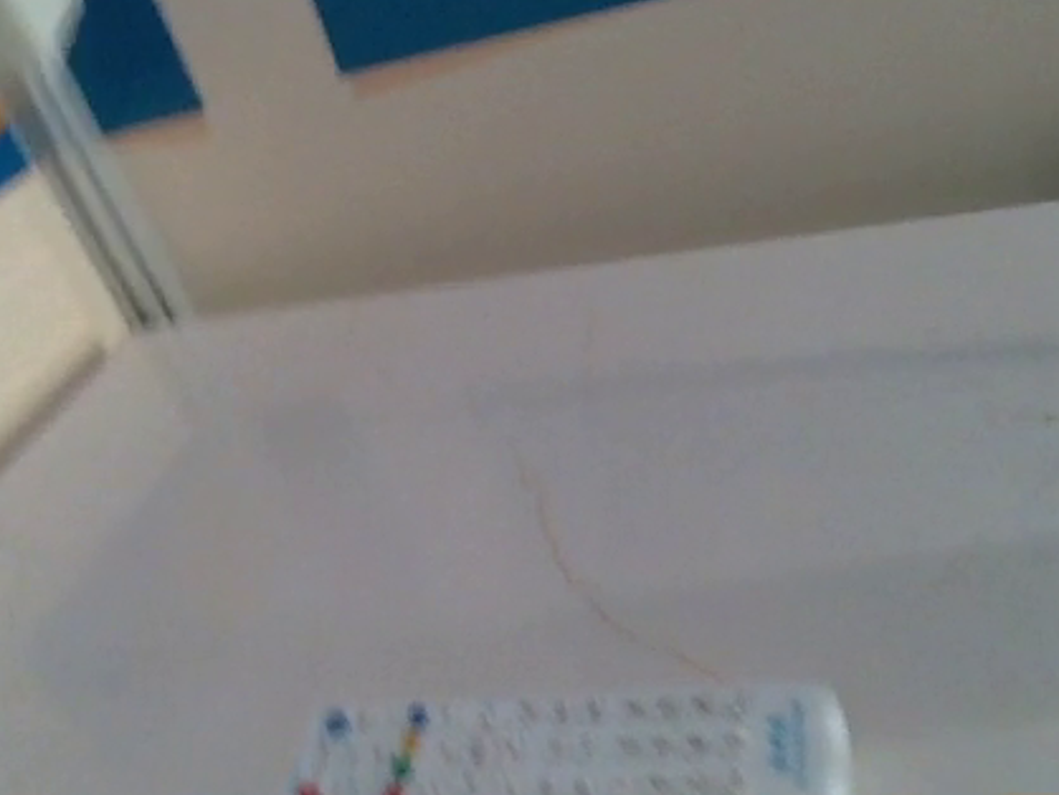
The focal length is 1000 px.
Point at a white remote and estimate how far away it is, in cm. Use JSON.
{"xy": [690, 765], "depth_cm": 28.7}
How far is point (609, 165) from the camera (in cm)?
63.2
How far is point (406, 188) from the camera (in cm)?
68.7
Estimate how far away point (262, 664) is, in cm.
41.5
